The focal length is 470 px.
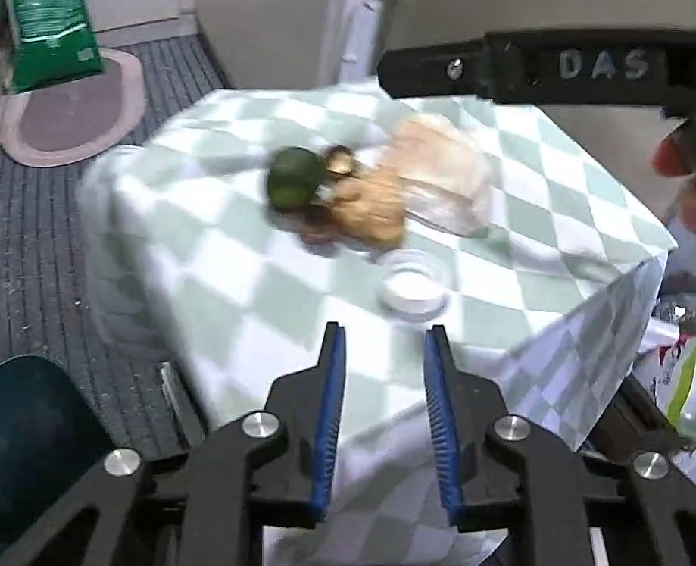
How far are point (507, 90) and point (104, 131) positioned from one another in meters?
1.048

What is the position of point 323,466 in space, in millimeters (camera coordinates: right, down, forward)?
(-5, 33, 78)

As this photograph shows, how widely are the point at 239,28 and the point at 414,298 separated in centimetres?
88.7

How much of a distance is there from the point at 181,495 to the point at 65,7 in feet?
4.296

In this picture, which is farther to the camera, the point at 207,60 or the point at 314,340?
the point at 207,60

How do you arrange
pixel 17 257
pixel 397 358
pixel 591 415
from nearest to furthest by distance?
1. pixel 397 358
2. pixel 591 415
3. pixel 17 257

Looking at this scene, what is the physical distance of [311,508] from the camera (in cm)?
7.0

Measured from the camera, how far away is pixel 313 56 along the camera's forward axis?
1.944ft

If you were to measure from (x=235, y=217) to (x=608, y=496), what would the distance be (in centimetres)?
18.8

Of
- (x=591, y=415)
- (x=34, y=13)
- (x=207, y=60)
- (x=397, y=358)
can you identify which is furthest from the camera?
(x=207, y=60)

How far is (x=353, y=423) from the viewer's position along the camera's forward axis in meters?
0.156

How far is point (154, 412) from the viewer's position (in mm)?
590

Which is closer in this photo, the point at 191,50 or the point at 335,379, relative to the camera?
the point at 335,379

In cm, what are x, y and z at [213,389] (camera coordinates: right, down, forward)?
(-4.6, 3.8, 15.3)

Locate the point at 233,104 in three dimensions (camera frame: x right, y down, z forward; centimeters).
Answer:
(-7.9, -11.8, 29.1)

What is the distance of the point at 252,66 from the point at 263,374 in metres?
0.836

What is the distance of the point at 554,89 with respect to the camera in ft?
0.307

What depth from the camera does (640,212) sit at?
25.4 cm

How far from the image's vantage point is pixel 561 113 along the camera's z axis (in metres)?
0.375

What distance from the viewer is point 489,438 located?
0.083 meters

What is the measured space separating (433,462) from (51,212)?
85.2 cm

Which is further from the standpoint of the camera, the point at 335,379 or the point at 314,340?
the point at 314,340

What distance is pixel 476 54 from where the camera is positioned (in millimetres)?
121
